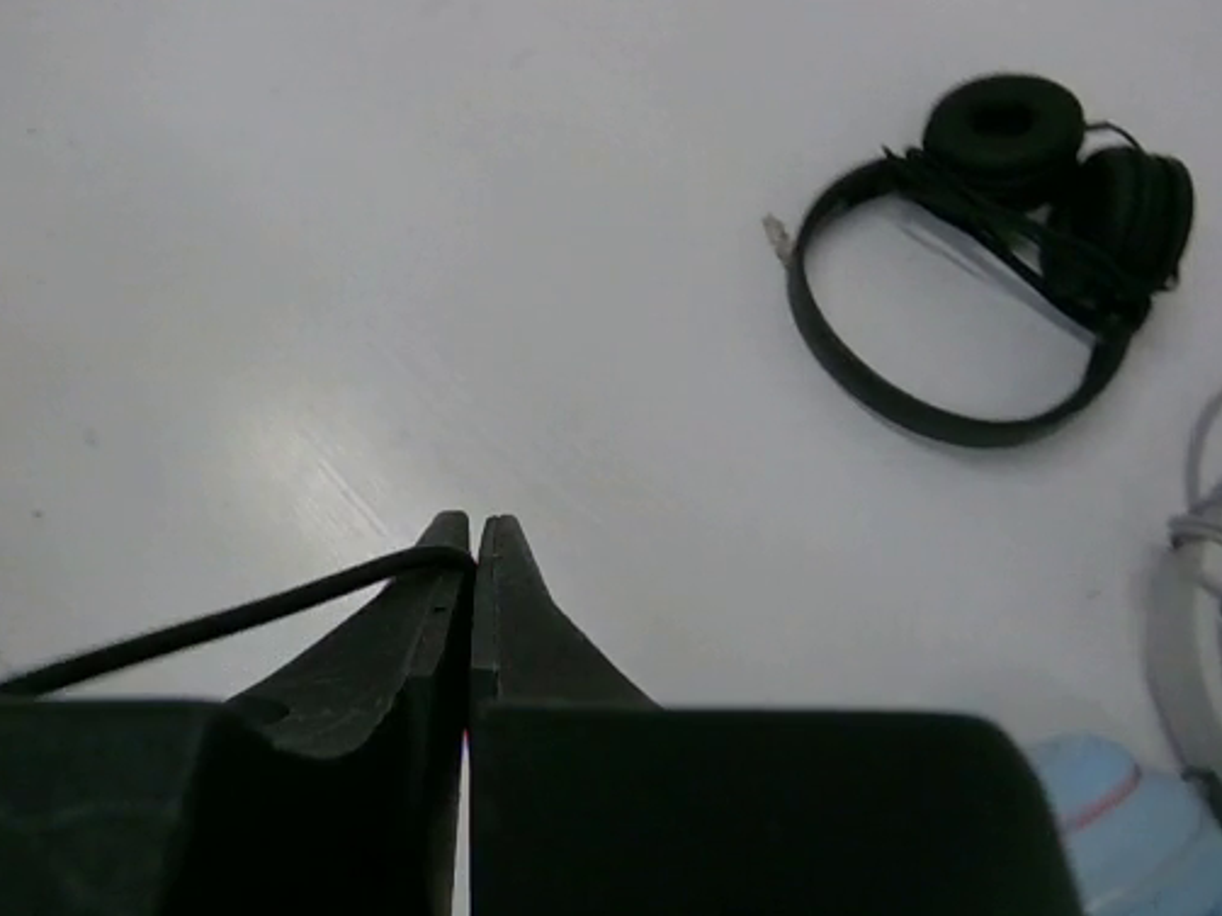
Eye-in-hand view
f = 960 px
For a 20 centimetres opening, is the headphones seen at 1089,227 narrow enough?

yes

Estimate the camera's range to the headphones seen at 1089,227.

40.6 centimetres

